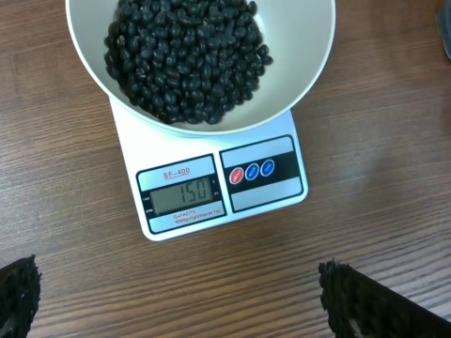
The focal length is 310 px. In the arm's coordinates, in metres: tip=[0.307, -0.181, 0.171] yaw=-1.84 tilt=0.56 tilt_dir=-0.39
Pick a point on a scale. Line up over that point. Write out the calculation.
Scale: pixel (209, 179)
Going straight down, the gripper lands at: (171, 229)
Error right in the image: about 0.032 m
Error up in the image: about 0.042 m
Image right, in the arm's axes = (cos(yaw), sin(yaw)) = (cos(-1.84), sin(-1.84)) = (-0.266, -0.964)
Image up, in the arm's axes = (-sin(yaw), cos(yaw)) = (0.964, -0.266)
Move = error right * image right + error up * image up = 0.032 * (-0.266, -0.964) + 0.042 * (0.964, -0.266) = (0.032, -0.042) m
Target = tip + move = (0.307, -0.181) + (0.032, -0.042) = (0.339, -0.223) m
Distance to move = sqrt(0.032^2 + (-0.042)^2) = 0.053 m
Lined up before moving (within 0.02 m)? 0.053 >= 0.02, so no
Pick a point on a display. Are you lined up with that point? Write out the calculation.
Display: pixel (175, 197)
Going straight down, the gripper lands at: (171, 229)
Error right in the image: about 0.003 m
Error up in the image: about 0.027 m
Image right, in the arm's axes = (cos(yaw), sin(yaw)) = (cos(-1.84), sin(-1.84)) = (-0.266, -0.964)
Image up, in the arm's axes = (-sin(yaw), cos(yaw)) = (0.964, -0.266)
Move = error right * image right + error up * image up = 0.003 * (-0.266, -0.964) + 0.027 * (0.964, -0.266) = (0.025, -0.010) m
Target = tip + move = (0.307, -0.181) + (0.025, -0.010) = (0.332, -0.191) m
Distance to move = sqrt(0.025^2 + (-0.010)^2) = 0.027 m
Lined up (within 0.02 m)? 0.027 >= 0.02, so no
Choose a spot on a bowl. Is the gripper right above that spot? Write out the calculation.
Bowl: pixel (296, 22)
Going straight down, the gripper lands at: (171, 229)
Error right in the image: about 0.089 m
Error up in the image: about 0.157 m
Image right, in the arm's axes = (cos(yaw), sin(yaw)) = (cos(-1.84), sin(-1.84)) = (-0.266, -0.964)
Image up, in the arm's axes = (-sin(yaw), cos(yaw)) = (0.964, -0.266)
Move = error right * image right + error up * image up = 0.089 * (-0.266, -0.964) + 0.157 * (0.964, -0.266) = (0.128, -0.128) m
Target = tip + move = (0.307, -0.181) + (0.128, -0.128) = (0.435, -0.309) m
Distance to move = sqrt(0.128^2 + (-0.128)^2) = 0.181 m
Lined up (within 0.02 m)? 0.181 >= 0.02, so no
